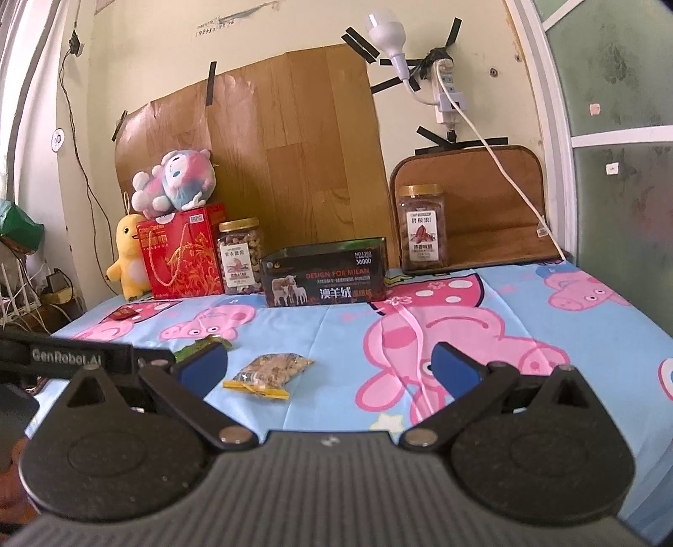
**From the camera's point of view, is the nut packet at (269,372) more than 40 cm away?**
Nope

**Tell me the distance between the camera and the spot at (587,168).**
It's roughly 44.3 cm from the lens.

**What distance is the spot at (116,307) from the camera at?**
Somewhere near 65.1 cm.

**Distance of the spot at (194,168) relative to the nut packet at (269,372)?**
My estimate is 53.9 cm.

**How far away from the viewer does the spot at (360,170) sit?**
About 67.3 cm from the camera.

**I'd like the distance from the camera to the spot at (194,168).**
I'd say 63.3 cm.

